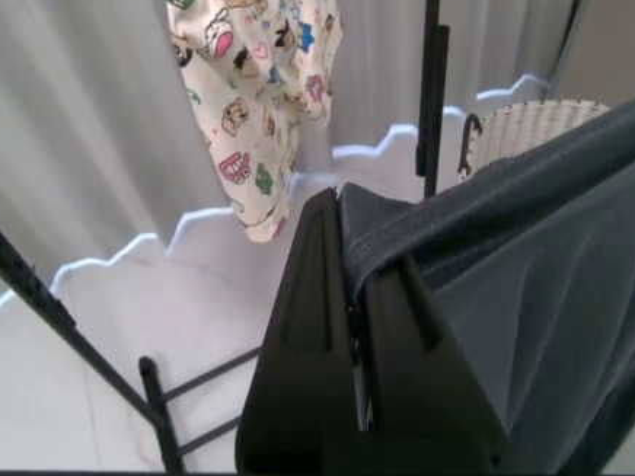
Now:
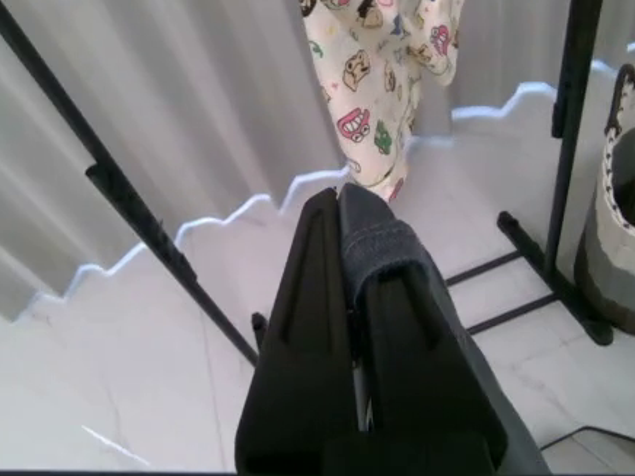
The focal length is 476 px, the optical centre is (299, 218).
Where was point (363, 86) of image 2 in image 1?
[242, 131]
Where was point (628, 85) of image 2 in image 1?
[474, 131]
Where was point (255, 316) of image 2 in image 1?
[143, 361]
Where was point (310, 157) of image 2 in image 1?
[197, 196]
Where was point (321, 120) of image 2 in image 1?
[207, 158]
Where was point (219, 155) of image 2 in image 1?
[100, 193]
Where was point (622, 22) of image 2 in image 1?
[470, 75]
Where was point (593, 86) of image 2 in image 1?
[446, 132]
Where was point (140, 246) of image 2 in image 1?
[8, 294]
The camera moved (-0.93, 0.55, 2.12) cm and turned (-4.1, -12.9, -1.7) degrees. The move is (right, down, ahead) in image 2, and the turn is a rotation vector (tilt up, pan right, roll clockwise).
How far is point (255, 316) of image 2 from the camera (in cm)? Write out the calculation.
Match in image 1: (143, 361)
Lens distortion: small
Corrected for the turn = (143, 361) rotated by (4.1, 12.9, 1.7) degrees = (254, 316)
Parallax in x = 254 − 255 = -1 px, too small to triangulate
Depth ≈ 125.2 cm
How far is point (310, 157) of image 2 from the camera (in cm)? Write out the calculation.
Match in image 1: (197, 196)
Lens distortion: small
Corrected for the turn = (197, 196) rotated by (4.1, 12.9, 1.7) degrees = (307, 161)
Parallax in y = 161 − 157 = 4 px, too small to triangulate
Depth ≈ 152.6 cm
